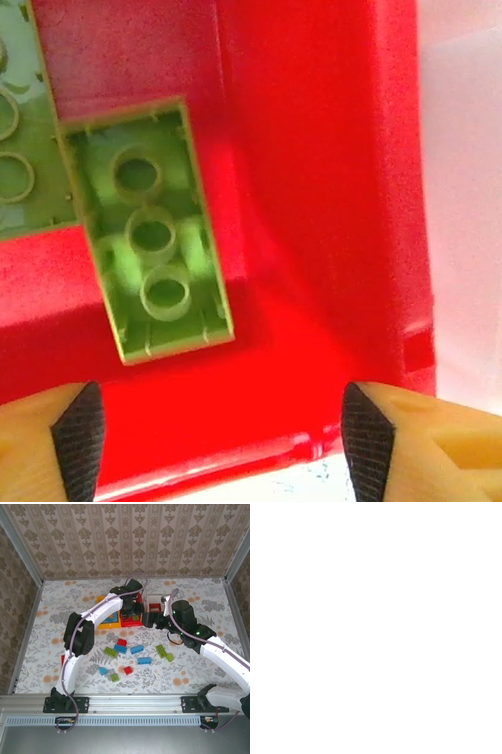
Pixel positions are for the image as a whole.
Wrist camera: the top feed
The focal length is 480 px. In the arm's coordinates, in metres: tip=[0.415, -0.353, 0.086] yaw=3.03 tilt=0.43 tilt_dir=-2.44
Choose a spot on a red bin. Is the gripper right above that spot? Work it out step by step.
Red bin: at (309, 183)
Where the gripper would land: (185, 343)
Error right in the picture ≈ 0.024 m
Error up in the picture ≈ 0.042 m
Picture right, in the arm's axes = (cos(yaw), sin(yaw)) = (cos(3.03), sin(3.03)) = (-0.994, 0.111)
Picture up, in the arm's axes = (-sin(yaw), cos(yaw)) = (-0.111, -0.994)
Move = error right × picture right + error up × picture up = 0.024 × (-0.994, 0.111) + 0.042 × (-0.111, -0.994) = (-0.029, -0.039) m
New position = tip + move = (0.415, -0.353) + (-0.029, -0.039) = (0.386, -0.392) m
Length of the move = √((-0.029)² + (-0.039)²) = 0.049 m
Lined up (within 0.02 m)? 0.049 ≥ 0.02, so no
